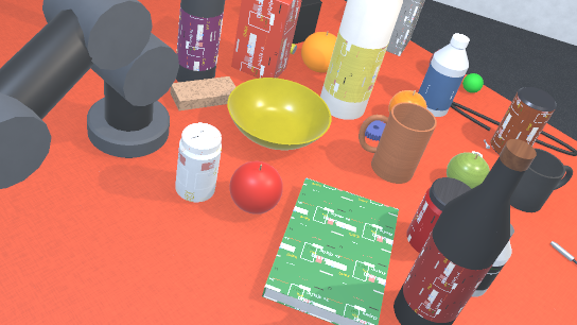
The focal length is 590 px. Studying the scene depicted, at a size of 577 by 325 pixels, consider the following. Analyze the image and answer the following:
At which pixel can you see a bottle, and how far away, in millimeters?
(444, 75), 1089 millimeters

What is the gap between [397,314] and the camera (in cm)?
80.0

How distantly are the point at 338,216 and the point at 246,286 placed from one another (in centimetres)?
18.1

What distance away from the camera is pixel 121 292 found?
74.4 cm

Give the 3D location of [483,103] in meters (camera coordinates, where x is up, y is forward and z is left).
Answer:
(0.120, 1.216, -0.392)

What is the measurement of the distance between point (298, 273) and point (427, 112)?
35.2cm

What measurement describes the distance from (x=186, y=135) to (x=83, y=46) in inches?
7.28

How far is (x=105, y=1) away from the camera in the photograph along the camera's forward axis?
0.709 m

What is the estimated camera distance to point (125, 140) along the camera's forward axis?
2.923 ft

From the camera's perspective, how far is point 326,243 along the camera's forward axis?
0.839 metres

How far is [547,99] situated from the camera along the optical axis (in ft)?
3.405

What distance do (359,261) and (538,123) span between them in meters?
0.438

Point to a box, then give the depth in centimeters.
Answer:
[266, 27], 105.8 centimeters

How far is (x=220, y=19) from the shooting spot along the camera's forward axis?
1.000 meters

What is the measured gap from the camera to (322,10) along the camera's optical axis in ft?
4.541

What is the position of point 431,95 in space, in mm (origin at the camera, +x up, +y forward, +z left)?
(128, 1124, -268)

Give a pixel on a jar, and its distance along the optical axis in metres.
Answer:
(198, 161), 0.812 metres
